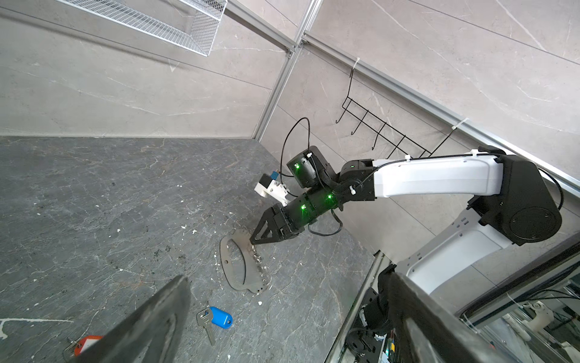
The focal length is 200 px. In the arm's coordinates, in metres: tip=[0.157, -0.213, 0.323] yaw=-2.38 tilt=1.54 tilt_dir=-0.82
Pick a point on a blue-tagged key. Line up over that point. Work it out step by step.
Blue-tagged key: at (222, 319)
Going straight down, the gripper lands: below the image
Error right in the image ≈ 0.026 m
Error up in the image ≈ 0.139 m
Image right, in the arm's axes = (cos(yaw), sin(yaw)) = (cos(-2.38), sin(-2.38)) = (-0.724, -0.690)
Image up, in the arm's axes = (-sin(yaw), cos(yaw)) = (0.690, -0.724)
Move = error right * image right + error up * image up = 0.026 * (-0.724, -0.690) + 0.139 * (0.690, -0.724) = (0.077, -0.119) m
New position = tip + move = (0.157, -0.213) + (0.077, -0.119) = (0.234, -0.332) m
Distance to move = sqrt(0.077^2 + (-0.119)^2) = 0.142 m
Lined up before the move (within 0.02 m)? 0.142 >= 0.02, so no
